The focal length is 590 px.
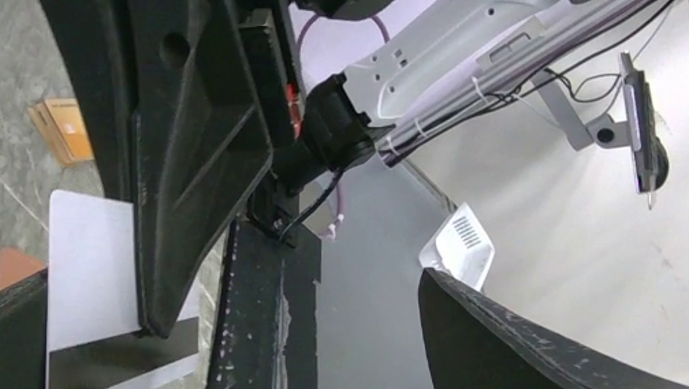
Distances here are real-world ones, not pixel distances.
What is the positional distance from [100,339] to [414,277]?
74.5 cm

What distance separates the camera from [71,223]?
13.0cm

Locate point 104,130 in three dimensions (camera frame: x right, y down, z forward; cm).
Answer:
(-6.8, -1.8, 16.1)

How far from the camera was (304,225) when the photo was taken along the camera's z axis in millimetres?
676

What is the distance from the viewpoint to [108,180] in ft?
0.529

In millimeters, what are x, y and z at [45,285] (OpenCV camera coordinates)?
(-64, 20, 120)

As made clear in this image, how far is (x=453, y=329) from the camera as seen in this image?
12.4cm

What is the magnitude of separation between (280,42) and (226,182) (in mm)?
50

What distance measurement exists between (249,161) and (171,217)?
4.8cm

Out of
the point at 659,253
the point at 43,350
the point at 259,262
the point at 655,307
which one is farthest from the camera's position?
the point at 655,307

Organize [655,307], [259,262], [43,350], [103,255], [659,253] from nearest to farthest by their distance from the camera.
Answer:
[43,350] < [103,255] < [259,262] < [659,253] < [655,307]

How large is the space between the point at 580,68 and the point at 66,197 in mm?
929

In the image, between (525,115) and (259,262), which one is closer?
(259,262)

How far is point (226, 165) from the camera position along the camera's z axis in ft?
0.667

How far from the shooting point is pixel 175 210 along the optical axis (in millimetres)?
168

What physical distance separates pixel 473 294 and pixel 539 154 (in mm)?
1270

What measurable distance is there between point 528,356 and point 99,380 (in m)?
0.100

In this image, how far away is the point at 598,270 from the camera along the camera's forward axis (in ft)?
5.524

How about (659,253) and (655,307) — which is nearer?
(659,253)

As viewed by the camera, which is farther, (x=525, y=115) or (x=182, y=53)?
(x=525, y=115)

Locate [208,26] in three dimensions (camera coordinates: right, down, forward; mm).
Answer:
(-41, -51, 175)

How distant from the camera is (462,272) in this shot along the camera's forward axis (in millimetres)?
937

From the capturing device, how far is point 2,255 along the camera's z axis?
0.337 meters
